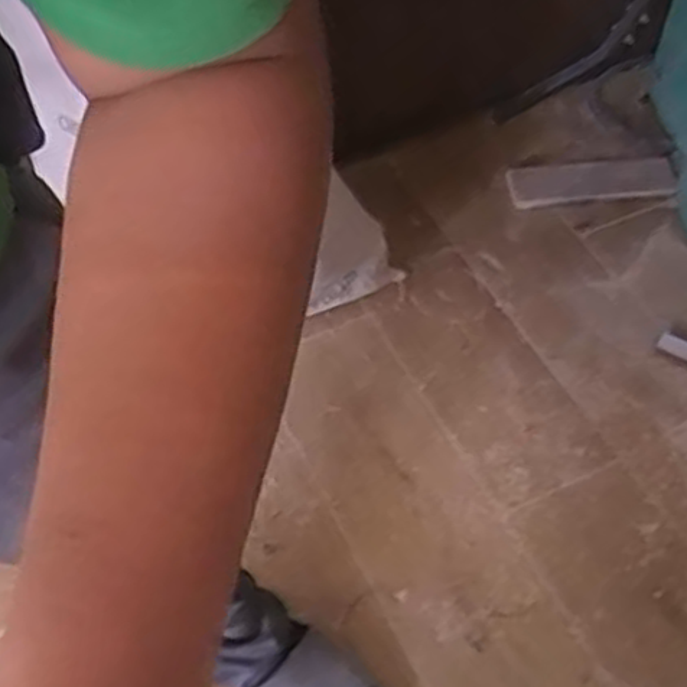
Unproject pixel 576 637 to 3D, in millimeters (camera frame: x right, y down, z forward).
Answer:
(279, 352, 1062)

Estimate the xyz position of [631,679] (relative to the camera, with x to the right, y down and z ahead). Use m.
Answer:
(0.334, 0.390, 1.026)

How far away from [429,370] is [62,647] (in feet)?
3.805

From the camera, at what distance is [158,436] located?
25.1 centimetres

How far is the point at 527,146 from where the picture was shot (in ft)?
5.364

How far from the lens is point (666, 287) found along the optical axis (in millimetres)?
1489

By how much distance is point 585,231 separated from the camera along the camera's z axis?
146.2 cm

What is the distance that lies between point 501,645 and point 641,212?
0.781 m

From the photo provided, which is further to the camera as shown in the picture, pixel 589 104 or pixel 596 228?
pixel 589 104

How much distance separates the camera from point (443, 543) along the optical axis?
1165 millimetres

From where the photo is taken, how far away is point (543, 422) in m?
1.275

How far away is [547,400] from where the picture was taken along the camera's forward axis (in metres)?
1.312

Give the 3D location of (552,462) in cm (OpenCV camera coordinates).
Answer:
(28.6, 16.4, 122.1)

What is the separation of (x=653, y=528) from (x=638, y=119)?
2.677 feet

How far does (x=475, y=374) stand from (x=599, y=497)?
25.3cm

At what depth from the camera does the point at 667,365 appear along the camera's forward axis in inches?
52.40

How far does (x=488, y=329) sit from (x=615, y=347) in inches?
7.89

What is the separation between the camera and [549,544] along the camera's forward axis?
3.774 feet

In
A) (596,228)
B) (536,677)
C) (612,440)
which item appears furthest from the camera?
(596,228)

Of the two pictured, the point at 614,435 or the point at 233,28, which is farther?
the point at 614,435

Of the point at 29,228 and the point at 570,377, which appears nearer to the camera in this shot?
the point at 29,228

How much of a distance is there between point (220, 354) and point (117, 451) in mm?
40

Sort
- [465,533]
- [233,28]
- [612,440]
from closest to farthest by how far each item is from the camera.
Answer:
[233,28] < [465,533] < [612,440]
